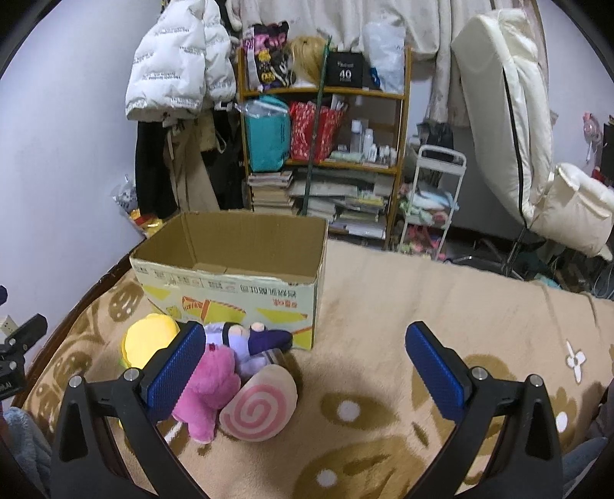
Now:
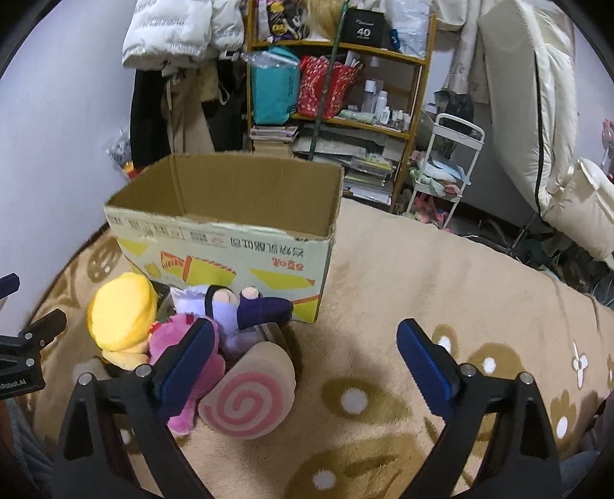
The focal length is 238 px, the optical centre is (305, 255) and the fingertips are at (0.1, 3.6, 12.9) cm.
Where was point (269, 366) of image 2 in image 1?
[275, 381]
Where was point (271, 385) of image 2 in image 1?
[277, 395]
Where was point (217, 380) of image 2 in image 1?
[234, 393]
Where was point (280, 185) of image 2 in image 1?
[276, 237]
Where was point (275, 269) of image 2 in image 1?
[276, 308]
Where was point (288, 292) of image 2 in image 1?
[287, 325]
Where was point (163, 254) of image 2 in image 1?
[185, 298]
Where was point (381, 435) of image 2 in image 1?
[373, 438]
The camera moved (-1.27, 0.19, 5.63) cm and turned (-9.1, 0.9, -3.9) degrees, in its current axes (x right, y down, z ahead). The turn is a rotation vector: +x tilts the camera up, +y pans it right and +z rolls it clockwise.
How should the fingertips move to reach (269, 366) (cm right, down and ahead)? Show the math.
In image 1: (275, 381)
Lens distortion: too large to triangulate
Depth by eye ≈ 14.5 cm
Right of the camera ≈ -2.4 cm
Down from the camera ≈ 7.5 cm
Offset = (right, down, depth) - fingertips = (-2.4, 7.5, 14.5) - (0.1, 3.6, 12.9) = (-2.5, 3.9, 1.6) cm
Between the fingers? no
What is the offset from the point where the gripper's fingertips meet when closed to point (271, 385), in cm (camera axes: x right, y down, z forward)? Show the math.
In image 1: (277, 395)
Lens distortion: too large to triangulate
Depth by eye ≈ 14.1 cm
Right of the camera ≈ -2.3 cm
Down from the camera ≈ 8.8 cm
Offset = (right, down, depth) - fingertips = (-2.3, 8.8, 14.1) - (0.1, 3.6, 12.9) = (-2.4, 5.2, 1.2) cm
Between the fingers? no
